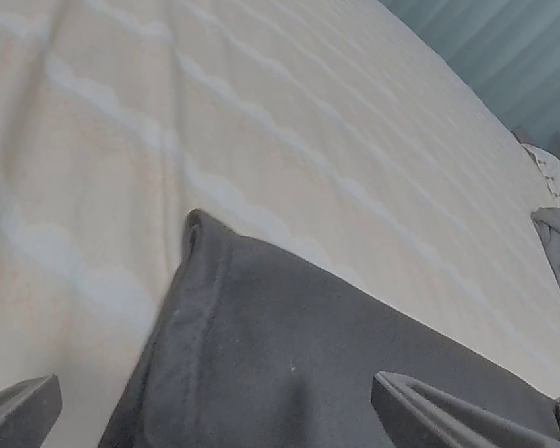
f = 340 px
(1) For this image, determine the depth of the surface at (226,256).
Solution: About 12 centimetres.
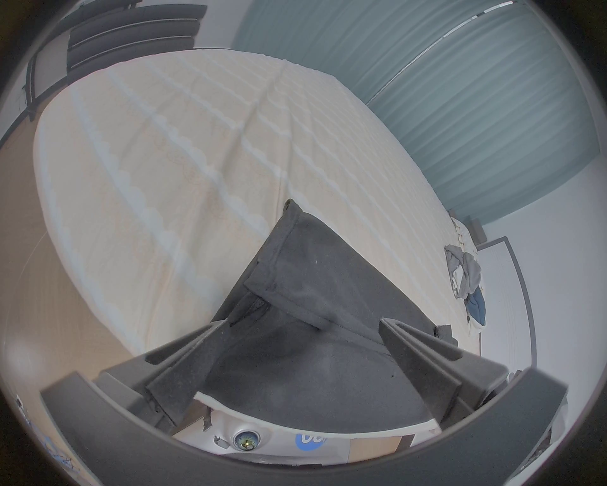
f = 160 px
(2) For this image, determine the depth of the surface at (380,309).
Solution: About 20 centimetres.
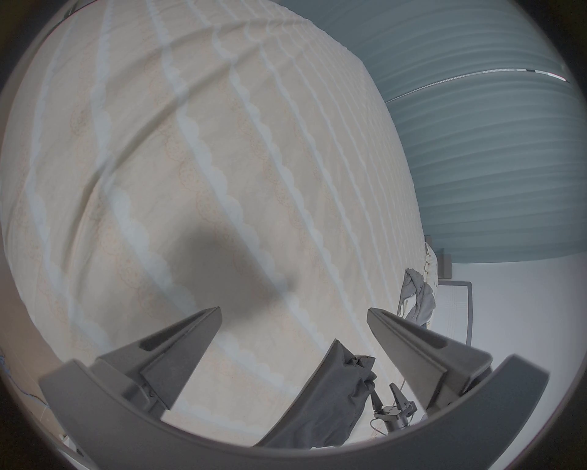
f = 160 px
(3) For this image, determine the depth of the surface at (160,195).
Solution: About 10 centimetres.
